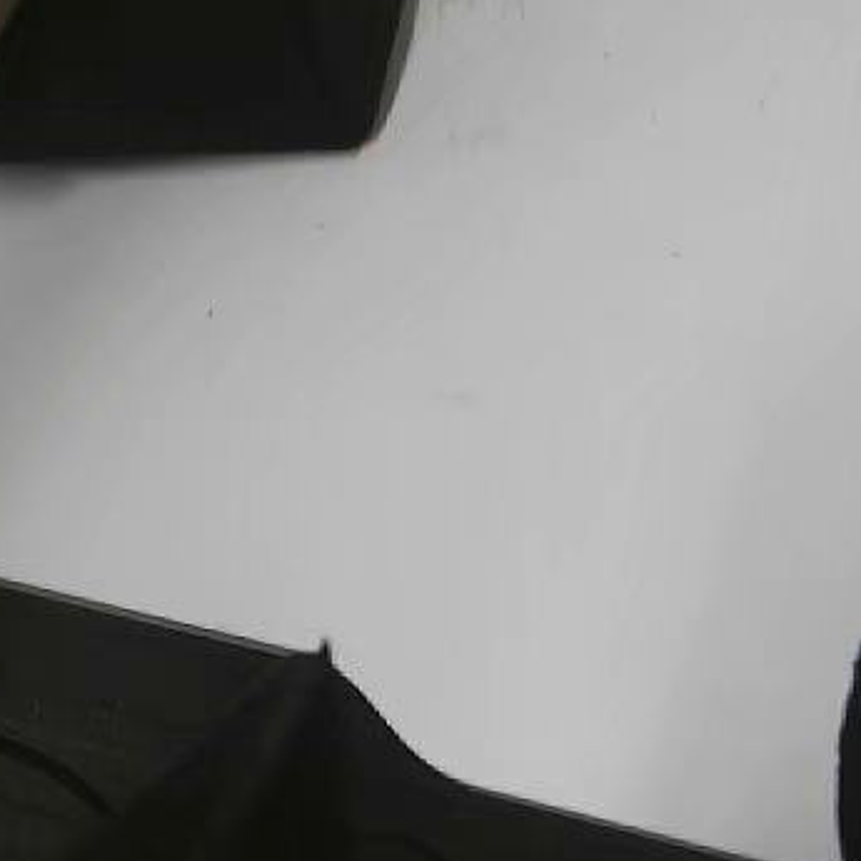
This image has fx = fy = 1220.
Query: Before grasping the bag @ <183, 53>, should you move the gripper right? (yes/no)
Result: no
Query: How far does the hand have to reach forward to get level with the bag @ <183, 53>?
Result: 29.8 centimetres
